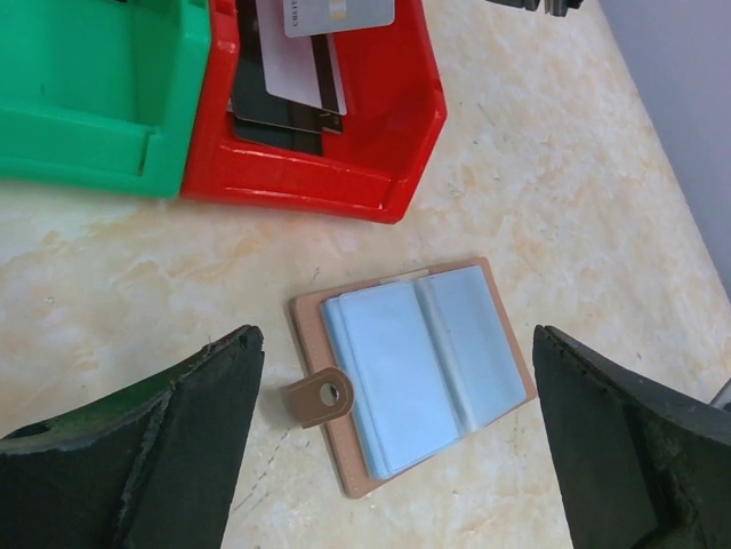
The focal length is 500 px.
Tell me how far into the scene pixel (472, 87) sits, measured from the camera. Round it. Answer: Close to 42 cm.
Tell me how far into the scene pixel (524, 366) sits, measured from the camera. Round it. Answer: Close to 34 cm.
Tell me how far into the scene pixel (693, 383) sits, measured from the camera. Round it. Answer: Close to 48 cm.
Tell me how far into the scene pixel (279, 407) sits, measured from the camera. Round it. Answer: Close to 24 cm.
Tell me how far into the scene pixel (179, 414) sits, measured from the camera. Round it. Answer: Close to 10 cm.
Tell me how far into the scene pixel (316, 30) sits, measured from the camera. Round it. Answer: Close to 27 cm.
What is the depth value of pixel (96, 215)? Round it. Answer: 22 cm from the camera.
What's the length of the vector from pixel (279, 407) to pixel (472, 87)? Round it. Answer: 31 cm or so.
